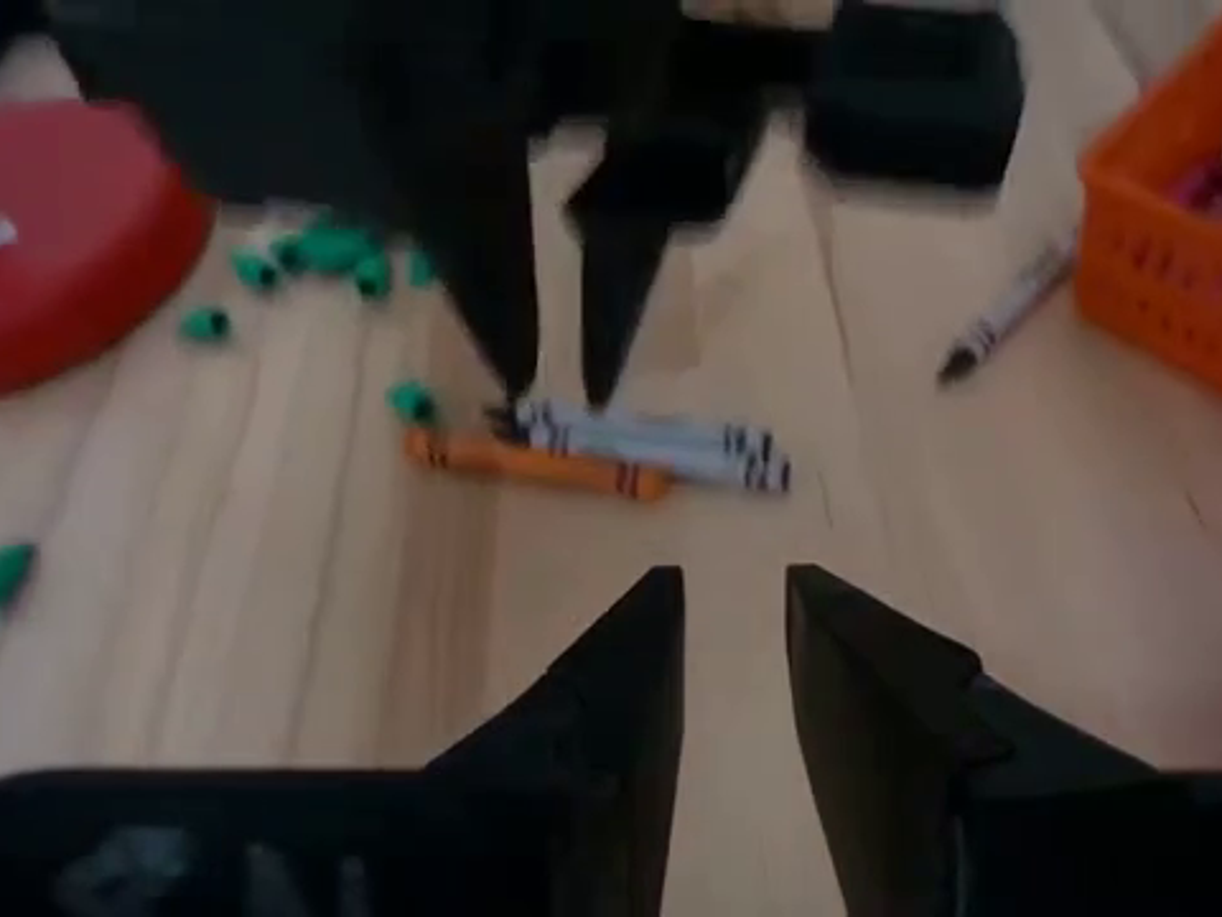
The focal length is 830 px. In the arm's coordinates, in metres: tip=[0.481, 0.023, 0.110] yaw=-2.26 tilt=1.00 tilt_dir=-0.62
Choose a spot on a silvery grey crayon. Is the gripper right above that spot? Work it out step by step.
Silvery grey crayon: pixel (971, 347)
Going straight down, the gripper lands at: (772, 815)
Offset right in the picture ≈ 0.071 m
Offset up in the picture ≈ 0.134 m
Picture right, in the arm's axes = (cos(yaw), sin(yaw)) = (cos(-2.26), sin(-2.26)) = (-0.636, -0.772)
Picture up, in the arm's axes = (-sin(yaw), cos(yaw)) = (0.772, -0.636)
Move = offset right × picture right + offset up × picture up = 0.071 × (-0.636, -0.772) + 0.134 × (0.772, -0.636) = (0.058, -0.140) m
New position = tip + move = (0.481, 0.023) + (0.058, -0.140) = (0.539, -0.117) m
Length of the move = √(0.058² + (-0.140)²) = 0.152 m
Lined up (within 0.02 m)? 0.152 ≥ 0.02, so no
